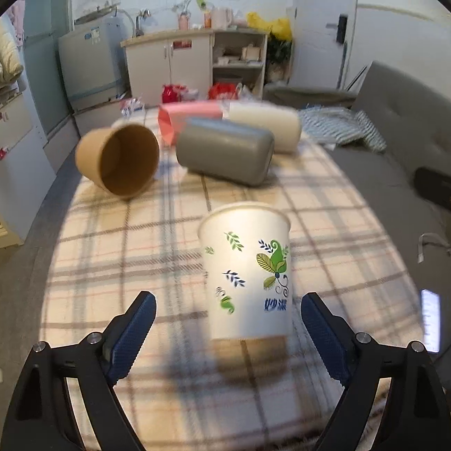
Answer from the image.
Planning a pinch grasp on the paper cup near 248,274: how wide is it? Give it in millimeters.
=> 54 millimeters
Which of the white cabinet near 170,66 and the plaid table near 125,243 is at the front, depth-wise?
=> the plaid table
If I'm looking through this camera, how far away is the paper cup near 248,274? Give it in millimeters.
=> 120 millimeters
